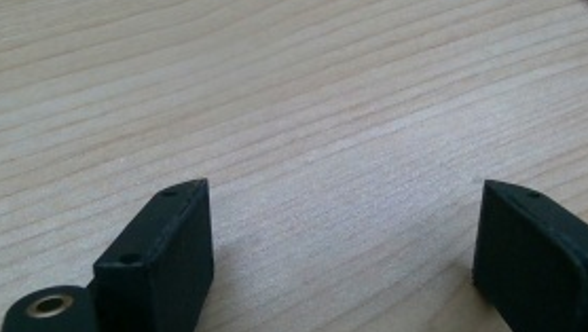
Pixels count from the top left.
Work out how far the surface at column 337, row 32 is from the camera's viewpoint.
Roughly 15.0 cm.

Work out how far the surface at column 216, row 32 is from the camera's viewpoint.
Roughly 15.0 cm.

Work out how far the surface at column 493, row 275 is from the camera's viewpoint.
Roughly 8.4 cm.

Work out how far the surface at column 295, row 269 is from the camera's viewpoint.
Roughly 10.7 cm.

